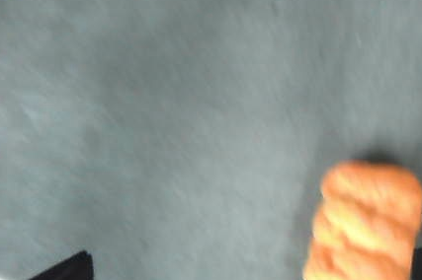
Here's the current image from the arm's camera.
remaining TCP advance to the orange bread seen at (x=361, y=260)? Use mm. 92
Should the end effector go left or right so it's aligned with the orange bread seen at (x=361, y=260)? right
